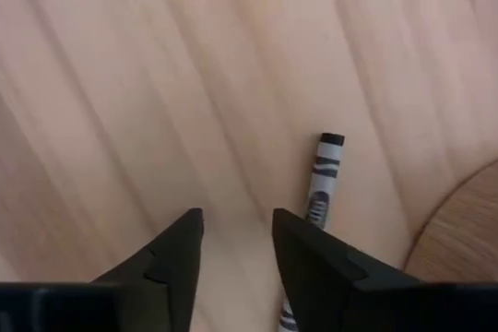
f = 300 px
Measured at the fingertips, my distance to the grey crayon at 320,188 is 3.2 cm.
